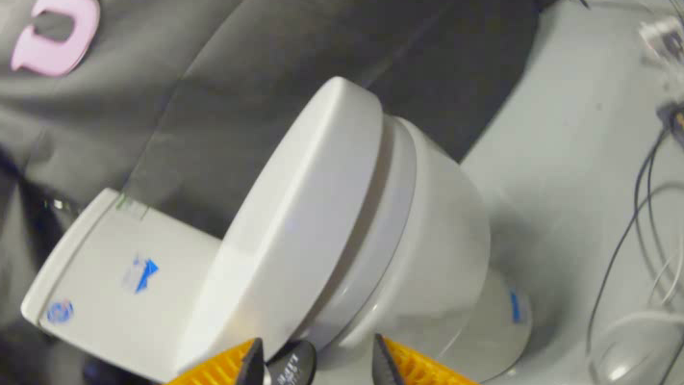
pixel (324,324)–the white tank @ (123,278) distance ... 43.5 centimetres
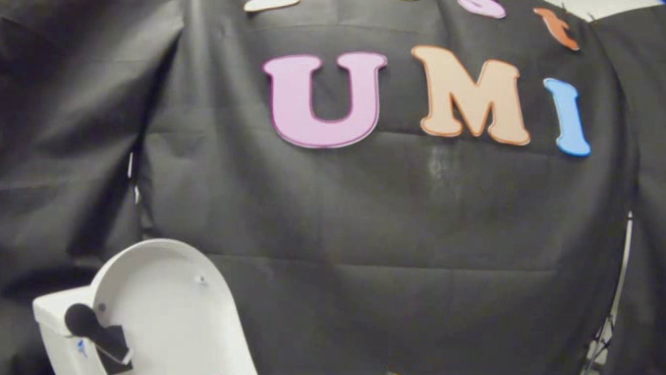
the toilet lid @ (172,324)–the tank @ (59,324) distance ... 19.9 centimetres
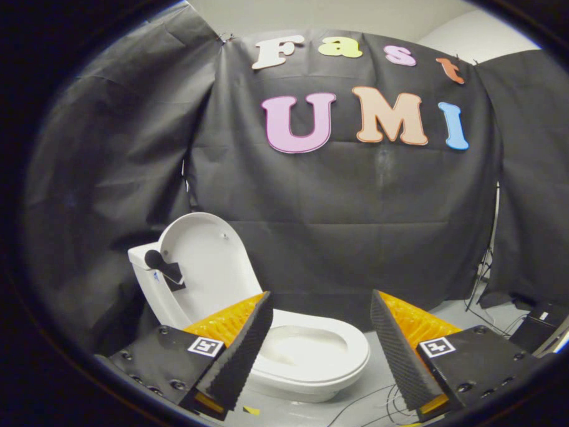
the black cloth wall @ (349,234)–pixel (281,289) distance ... 41.5 centimetres
